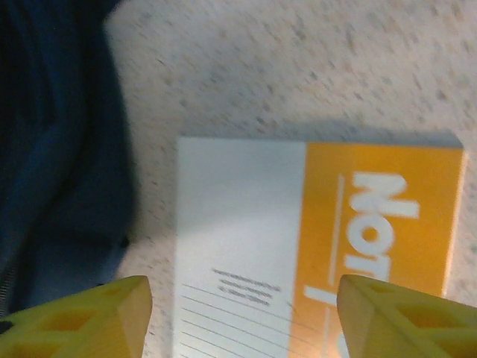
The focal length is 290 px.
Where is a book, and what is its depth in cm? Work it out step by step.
Location: (279, 218)
Opposite edges: (176, 247), (450, 255)
Size in pixels = √((450 - 176)² + (255 - 247)²) = 274 px
Actual size ≈ 14.1 cm
Distance from the camera = focal length × actual size / size in pixels = 290 × 14.1 / 274 = 14.9 cm
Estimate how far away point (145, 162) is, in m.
0.190
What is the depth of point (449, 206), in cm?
11.4
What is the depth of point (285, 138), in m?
0.144
